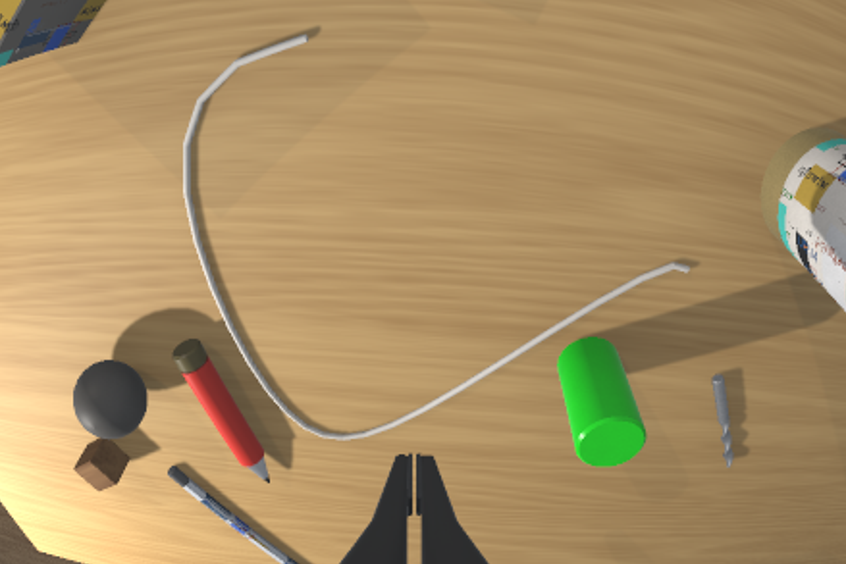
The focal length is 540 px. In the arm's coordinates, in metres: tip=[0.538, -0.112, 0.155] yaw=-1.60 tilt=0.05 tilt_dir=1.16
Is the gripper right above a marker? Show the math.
Marker: pixel (220, 405)
Going straight down, the gripper lands at: (427, 287)
Gap right in the picture ≈ -0.098 m
Gap up in the picture ≈ -0.060 m
Picture right, in the arm's axes = (cos(yaw), sin(yaw)) = (cos(-1.60), sin(-1.60)) = (-0.029, -1.000)
Picture up, in the arm's axes = (-sin(yaw), cos(yaw)) = (1.000, -0.029)
Move = gap right × picture right + gap up × picture up = -0.098 × (-0.029, -1.000) + (-0.060) × (1.000, -0.029) = (-0.057, 0.100) m
Target = tip + move = (0.538, -0.112) + (-0.057, 0.100) = (0.481, -0.012) m
Distance to move = √((-0.057)² + 0.100²) = 0.115 m
Lined up (within 0.02 m)? 0.115 ≥ 0.02, so no
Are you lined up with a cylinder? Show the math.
Cylinder: pixel (600, 403)
Going straight down, the gripper lands at: (427, 287)
Gap right in the picture ≈ 0.067 m
Gap up in the picture ≈ -0.022 m
Picture right, in the arm's axes = (cos(yaw), sin(yaw)) = (cos(-1.60), sin(-1.60)) = (-0.029, -1.000)
Picture up, in the arm's axes = (-sin(yaw), cos(yaw)) = (1.000, -0.029)
Move = gap right × picture right + gap up × picture up = 0.067 × (-0.029, -1.000) + (-0.022) × (1.000, -0.029) = (-0.024, -0.066) m
Target = tip + move = (0.538, -0.112) + (-0.024, -0.066) = (0.514, -0.178) m
Distance to move = √((-0.024)² + (-0.066)²) = 0.070 m
Lined up (within 0.02 m)? 0.070 ≥ 0.02, so no
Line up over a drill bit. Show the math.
Drill bit: pixel (723, 414)
Going straight down, the gripper lands at: (427, 287)
Gap right in the picture ≈ 0.153 m
Gap up in the picture ≈ -0.062 m
Picture right, in the arm's axes = (cos(yaw), sin(yaw)) = (cos(-1.60), sin(-1.60)) = (-0.029, -1.000)
Picture up, in the arm's axes = (-sin(yaw), cos(yaw)) = (1.000, -0.029)
Move = gap right × picture right + gap up × picture up = 0.153 × (-0.029, -1.000) + (-0.062) × (1.000, -0.029) = (-0.066, -0.151) m
Target = tip + move = (0.538, -0.112) + (-0.066, -0.151) = (0.472, -0.263) m
Distance to move = √((-0.066)² + (-0.151)²) = 0.165 m
Lined up to begin with (within 0.02 m)? 0.165 ≥ 0.02, so no
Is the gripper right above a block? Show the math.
Block: pixel (101, 464)
Going straight down, the gripper lands at: (427, 287)
Gap right in the picture ≈ -0.190 m
Gap up in the picture ≈ -0.111 m
Picture right, in the arm's axes = (cos(yaw), sin(yaw)) = (cos(-1.60), sin(-1.60)) = (-0.029, -1.000)
Picture up, in the arm's axes = (-sin(yaw), cos(yaw)) = (1.000, -0.029)
Move = gap right × picture right + gap up × picture up = -0.190 × (-0.029, -1.000) + (-0.111) × (1.000, -0.029) = (-0.105, 0.193) m
Target = tip + move = (0.538, -0.112) + (-0.105, 0.193) = (0.433, 0.081) m
Distance to move = √((-0.105)² + 0.193²) = 0.220 m
Lined up (within 0.02 m)? 0.220 ≥ 0.02, so no
